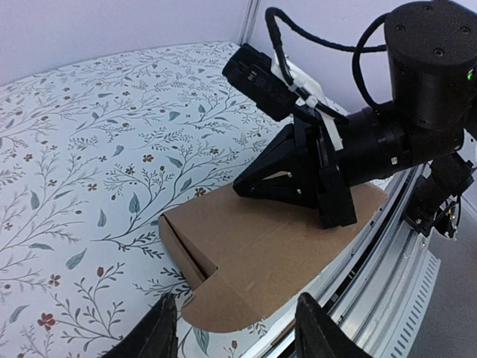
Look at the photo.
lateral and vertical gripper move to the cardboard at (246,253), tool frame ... 0.007 m to the right, 0.045 m down.
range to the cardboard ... 0.185 m.
